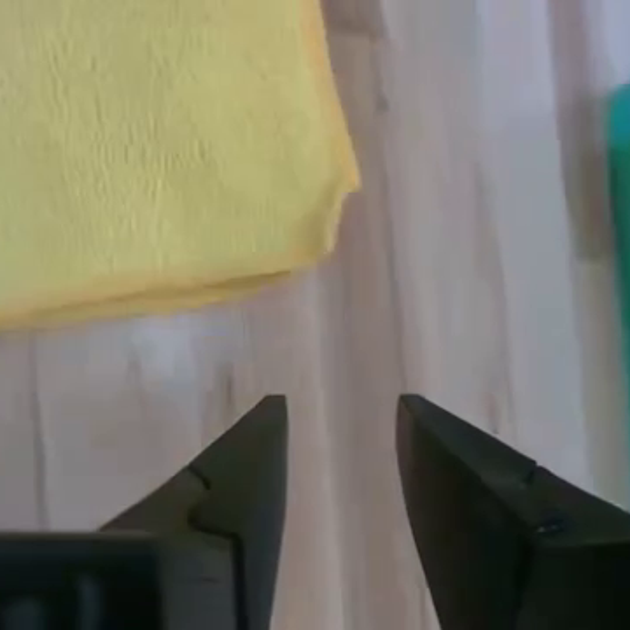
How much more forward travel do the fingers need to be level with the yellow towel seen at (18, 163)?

Roughly 6.0 centimeters ahead of the tips.

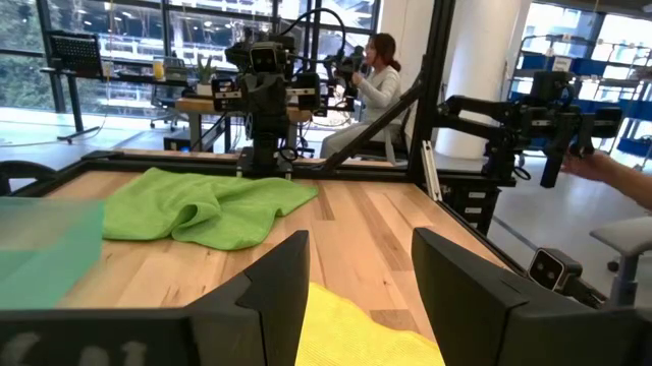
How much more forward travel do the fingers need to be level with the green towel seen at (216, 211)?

Roughly 36.0 centimeters ahead of the tips.

